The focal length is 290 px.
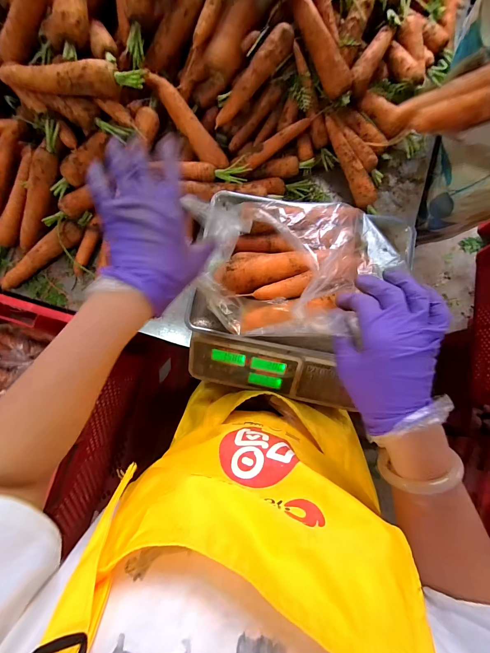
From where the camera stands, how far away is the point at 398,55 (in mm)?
546

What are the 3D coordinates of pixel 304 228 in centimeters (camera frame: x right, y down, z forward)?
(8.8, -14.5, 42.3)

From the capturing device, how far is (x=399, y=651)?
14.6 cm

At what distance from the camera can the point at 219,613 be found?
162 mm

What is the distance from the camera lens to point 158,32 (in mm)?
474

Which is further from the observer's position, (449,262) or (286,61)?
(449,262)

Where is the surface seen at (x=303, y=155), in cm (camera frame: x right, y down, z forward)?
(11.3, -33.1, 55.2)

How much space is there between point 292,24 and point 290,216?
0.363 meters

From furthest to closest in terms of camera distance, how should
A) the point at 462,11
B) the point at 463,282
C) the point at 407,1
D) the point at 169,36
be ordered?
1. the point at 463,282
2. the point at 462,11
3. the point at 407,1
4. the point at 169,36

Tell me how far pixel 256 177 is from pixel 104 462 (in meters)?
0.781

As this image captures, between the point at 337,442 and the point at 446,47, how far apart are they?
811mm

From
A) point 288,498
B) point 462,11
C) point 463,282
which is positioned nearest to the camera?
point 288,498

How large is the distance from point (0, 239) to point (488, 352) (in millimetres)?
1414

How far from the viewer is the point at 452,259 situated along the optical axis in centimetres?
136.8

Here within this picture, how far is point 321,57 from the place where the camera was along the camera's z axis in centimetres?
48.5

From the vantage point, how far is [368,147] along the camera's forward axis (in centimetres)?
54.9

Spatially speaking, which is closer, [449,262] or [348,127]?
[348,127]

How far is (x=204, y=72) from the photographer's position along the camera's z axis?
0.489 metres

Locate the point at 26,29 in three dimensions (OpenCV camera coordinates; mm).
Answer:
(-354, -482, 463)

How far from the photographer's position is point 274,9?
48.1cm

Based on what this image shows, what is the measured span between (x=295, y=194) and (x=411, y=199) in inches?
9.23

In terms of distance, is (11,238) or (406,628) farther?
(11,238)

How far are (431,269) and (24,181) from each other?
163.1 centimetres
